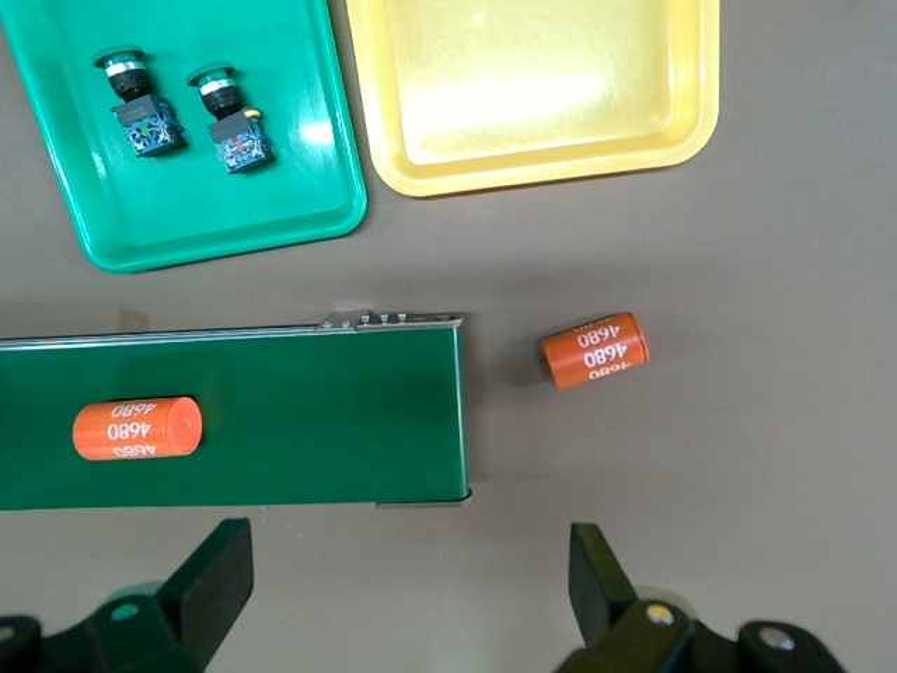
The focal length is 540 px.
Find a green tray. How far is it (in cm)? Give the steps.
Pixel: (173, 209)
Edge pixels: (45, 140), (343, 87)
Apparent size = √((343 - 45)² + (140 - 87)²) = 303 px
Actual size ≈ 25.1 cm
Depth = focal length × actual size / apparent size = 540 × 25.1 / 303 = 44.7 cm
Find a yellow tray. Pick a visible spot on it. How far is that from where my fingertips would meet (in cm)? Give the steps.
Where the fingertips would meet: at (416, 536), depth ≈ 16.4 cm
Yellow tray: at (487, 91), depth ≈ 42.9 cm
Forward = object depth - fingertip depth = 42.9 - 16.4 = 26.5 cm
Right of the fingertips ≈ 3.9 cm
Down from the fingertips ≈ -25.6 cm
Straight-line distance = √(forward² + right² + down²) = √(26.5² + 3.9² + (-25.6)²) = 37.1 cm
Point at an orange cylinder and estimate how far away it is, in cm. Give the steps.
Pixel: (163, 426)
Edge pixels: (135, 399), (139, 457)
Apparent size = √((139 - 135)² + (457 - 399)²) = 58 px
Actual size ≈ 4.5 cm
Depth = focal length × actual size / apparent size = 540 × 4.5 / 58 = 41.9 cm
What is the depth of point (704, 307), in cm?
46.7
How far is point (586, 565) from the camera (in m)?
0.128
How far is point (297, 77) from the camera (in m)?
0.436
